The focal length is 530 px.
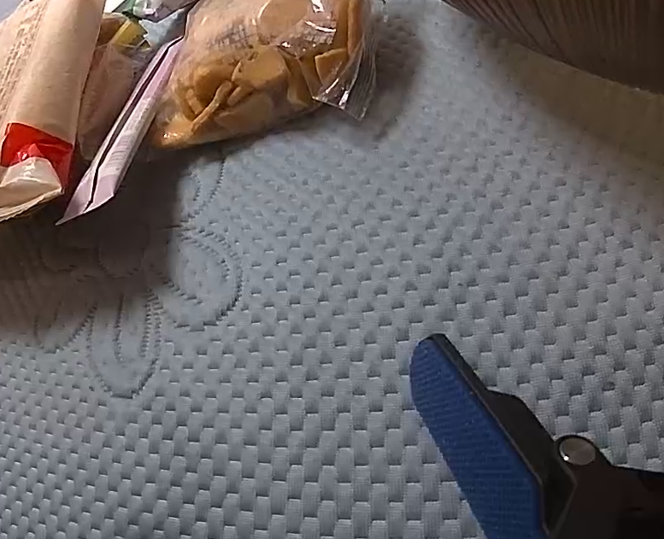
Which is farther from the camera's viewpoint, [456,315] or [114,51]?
[114,51]

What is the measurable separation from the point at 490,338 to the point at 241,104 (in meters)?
0.11

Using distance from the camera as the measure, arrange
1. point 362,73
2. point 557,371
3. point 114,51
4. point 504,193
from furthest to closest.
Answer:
point 114,51, point 362,73, point 504,193, point 557,371

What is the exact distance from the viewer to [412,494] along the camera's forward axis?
0.11 m

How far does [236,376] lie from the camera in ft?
0.46

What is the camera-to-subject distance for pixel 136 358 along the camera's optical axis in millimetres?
153

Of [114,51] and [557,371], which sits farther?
[114,51]

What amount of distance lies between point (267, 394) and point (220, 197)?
0.07m

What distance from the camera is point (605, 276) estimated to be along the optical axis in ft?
0.39

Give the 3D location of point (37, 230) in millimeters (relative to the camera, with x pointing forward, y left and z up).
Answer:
(196, 122, 14)

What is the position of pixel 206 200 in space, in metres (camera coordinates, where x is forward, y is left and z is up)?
(0.174, 0.042, 0.023)

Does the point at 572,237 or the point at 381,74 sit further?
the point at 381,74

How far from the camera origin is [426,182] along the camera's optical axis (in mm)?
150

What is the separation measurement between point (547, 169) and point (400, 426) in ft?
0.26

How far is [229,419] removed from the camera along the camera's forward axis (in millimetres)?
135

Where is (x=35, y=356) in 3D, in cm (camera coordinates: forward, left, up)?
(16.5, 10.2, -3.4)

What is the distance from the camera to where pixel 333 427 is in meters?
0.13

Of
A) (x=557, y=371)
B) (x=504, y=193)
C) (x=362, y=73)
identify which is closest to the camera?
(x=557, y=371)

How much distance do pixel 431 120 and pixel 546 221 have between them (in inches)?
1.97

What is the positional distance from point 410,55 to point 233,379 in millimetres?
122

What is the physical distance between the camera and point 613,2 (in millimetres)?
75

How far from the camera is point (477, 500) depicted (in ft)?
0.29

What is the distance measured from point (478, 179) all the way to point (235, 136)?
0.09 m
